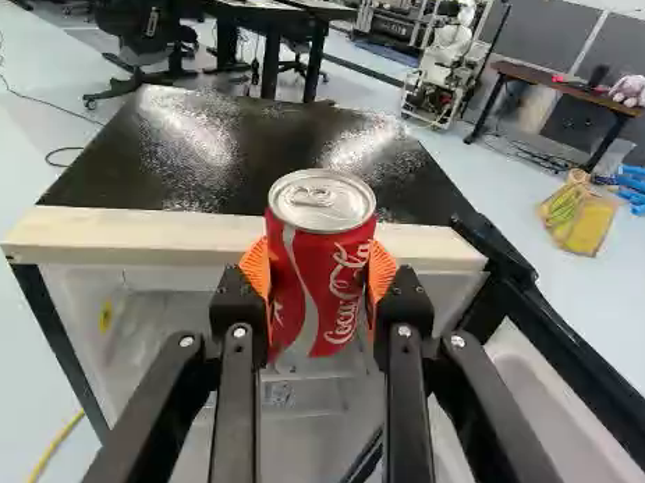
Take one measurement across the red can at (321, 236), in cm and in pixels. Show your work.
True size ≈ 12.1 cm
Edge pixels: (321, 170), (321, 355)
Size in pixels = 355 − 170 = 185 px
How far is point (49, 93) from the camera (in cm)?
214.2
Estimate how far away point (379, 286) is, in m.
0.153
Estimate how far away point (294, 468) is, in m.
0.755
